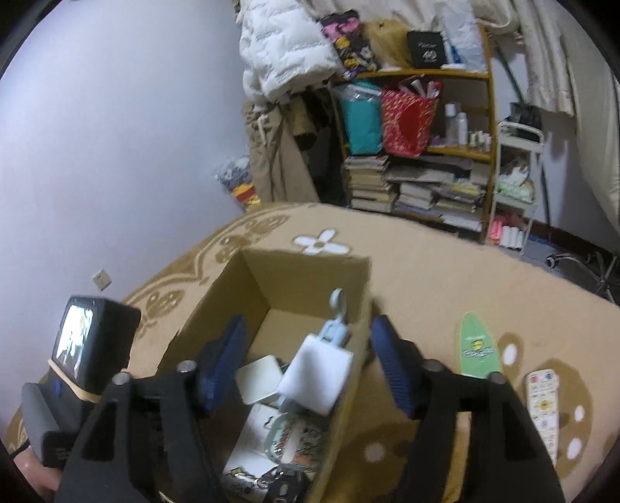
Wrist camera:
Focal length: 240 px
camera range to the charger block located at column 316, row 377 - 17.6 centimetres
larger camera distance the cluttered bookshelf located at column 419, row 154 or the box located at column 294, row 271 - the cluttered bookshelf
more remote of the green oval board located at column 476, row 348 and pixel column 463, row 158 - pixel column 463, row 158
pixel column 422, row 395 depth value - 6.2 centimetres
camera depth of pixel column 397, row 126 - 72.2 centimetres
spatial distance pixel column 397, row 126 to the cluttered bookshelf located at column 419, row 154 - 13.4 centimetres
